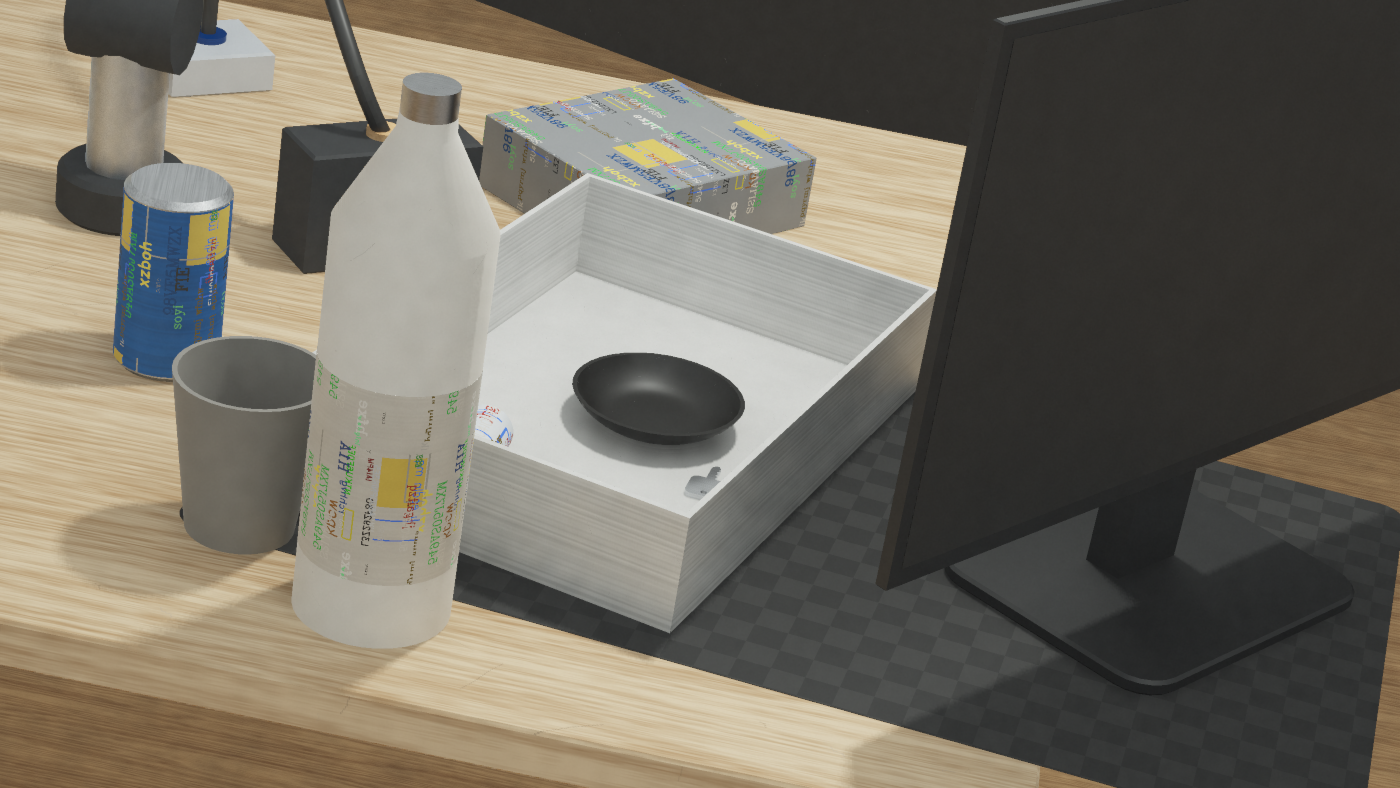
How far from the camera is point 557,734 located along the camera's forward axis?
1.553 metres

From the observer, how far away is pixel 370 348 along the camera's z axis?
4.976ft

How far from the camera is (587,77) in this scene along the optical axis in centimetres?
238.3

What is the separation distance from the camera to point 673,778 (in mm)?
1552

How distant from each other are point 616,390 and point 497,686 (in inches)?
13.65

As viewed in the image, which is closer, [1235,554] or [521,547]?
[521,547]

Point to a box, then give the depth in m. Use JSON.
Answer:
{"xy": [650, 154], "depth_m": 2.117}

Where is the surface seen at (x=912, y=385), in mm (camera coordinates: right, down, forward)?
(141, -6, 1960)

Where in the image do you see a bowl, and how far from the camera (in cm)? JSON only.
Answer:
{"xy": [658, 397], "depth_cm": 189.2}

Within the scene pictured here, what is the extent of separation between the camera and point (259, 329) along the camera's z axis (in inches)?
75.14

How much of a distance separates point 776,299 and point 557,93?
427 millimetres

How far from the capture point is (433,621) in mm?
1611

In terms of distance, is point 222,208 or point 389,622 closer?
point 389,622

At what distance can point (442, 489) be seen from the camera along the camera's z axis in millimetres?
1567

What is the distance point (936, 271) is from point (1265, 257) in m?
0.472

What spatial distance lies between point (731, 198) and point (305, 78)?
1.272 feet

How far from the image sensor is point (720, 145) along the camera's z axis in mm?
2151

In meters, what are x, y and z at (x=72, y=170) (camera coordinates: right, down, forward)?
(-0.423, -0.151, 1.996)

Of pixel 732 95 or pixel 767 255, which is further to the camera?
pixel 732 95
